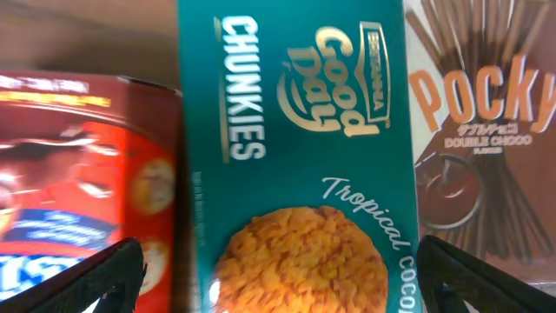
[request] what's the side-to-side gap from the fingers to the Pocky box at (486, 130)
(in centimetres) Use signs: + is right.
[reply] 8.9
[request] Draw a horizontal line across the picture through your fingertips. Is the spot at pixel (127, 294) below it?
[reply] yes
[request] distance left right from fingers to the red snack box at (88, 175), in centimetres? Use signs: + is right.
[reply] -6.1
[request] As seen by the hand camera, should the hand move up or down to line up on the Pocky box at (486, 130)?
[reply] up
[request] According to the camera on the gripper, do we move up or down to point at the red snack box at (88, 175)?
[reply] up
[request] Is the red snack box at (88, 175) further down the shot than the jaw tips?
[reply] no
